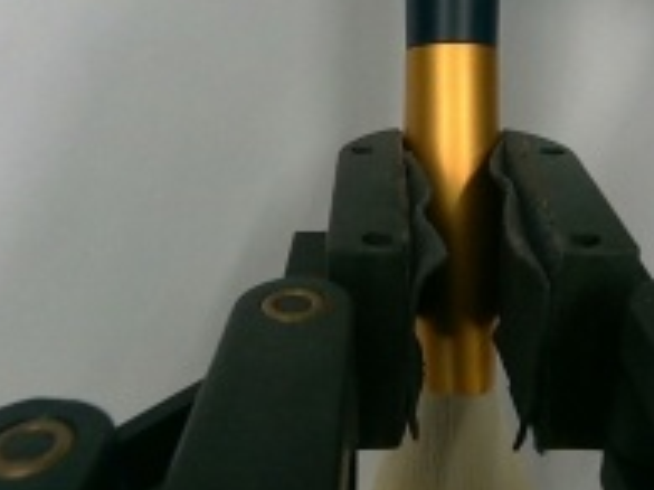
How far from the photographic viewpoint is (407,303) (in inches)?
3.04

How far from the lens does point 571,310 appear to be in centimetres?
7.4

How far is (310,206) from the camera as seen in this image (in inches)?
5.09

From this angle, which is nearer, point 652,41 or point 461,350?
point 461,350

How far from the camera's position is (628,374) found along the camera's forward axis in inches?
2.88

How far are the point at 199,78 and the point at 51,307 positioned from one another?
48 millimetres

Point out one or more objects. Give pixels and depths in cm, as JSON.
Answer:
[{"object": "brush", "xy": [447, 159], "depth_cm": 9.3}]

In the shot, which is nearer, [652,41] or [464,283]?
[464,283]

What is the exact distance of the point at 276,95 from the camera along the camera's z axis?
0.424 feet

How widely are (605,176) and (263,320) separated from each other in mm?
79

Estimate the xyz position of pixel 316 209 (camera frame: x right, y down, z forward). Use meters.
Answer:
(-0.001, -0.006, 0.129)

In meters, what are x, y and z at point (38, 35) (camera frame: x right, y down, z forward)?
(-0.050, -0.037, 0.132)

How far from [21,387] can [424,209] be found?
0.277 feet

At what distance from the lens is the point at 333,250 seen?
77mm

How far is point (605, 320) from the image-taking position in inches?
2.93

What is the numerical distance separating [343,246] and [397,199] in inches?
0.44

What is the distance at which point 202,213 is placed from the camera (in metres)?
0.131

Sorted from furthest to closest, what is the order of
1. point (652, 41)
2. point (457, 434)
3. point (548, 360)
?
point (652, 41), point (457, 434), point (548, 360)
